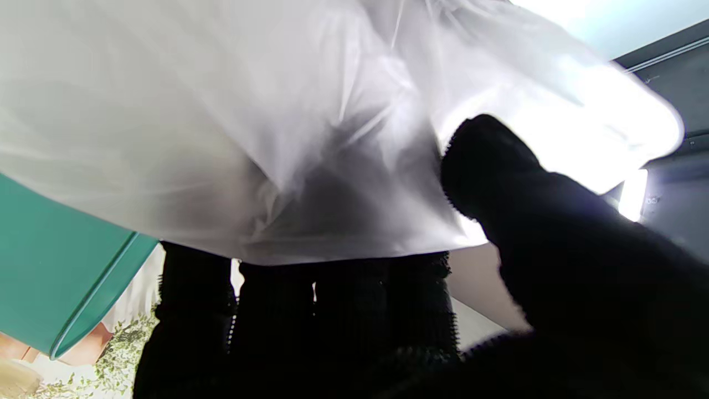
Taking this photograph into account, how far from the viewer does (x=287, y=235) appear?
0.332 ft

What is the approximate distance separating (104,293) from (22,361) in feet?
1.048

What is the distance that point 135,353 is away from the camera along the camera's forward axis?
1.876 feet

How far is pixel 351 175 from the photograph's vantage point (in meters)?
0.100

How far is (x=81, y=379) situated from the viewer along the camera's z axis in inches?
21.03

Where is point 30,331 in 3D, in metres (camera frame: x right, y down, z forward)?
(-0.248, 0.106, 0.234)

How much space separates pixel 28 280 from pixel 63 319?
1.64 inches

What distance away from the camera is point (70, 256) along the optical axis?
24.7cm

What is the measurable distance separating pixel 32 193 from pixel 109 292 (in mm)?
192

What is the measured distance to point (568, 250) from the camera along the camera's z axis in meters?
0.054

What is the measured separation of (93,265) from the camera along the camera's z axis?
0.823 ft

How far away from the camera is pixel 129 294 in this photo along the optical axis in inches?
22.69

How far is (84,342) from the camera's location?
540 mm

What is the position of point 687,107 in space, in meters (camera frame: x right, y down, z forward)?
(2.345, -0.620, 2.017)

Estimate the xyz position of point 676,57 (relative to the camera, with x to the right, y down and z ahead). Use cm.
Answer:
(251.1, -106.2, 222.5)
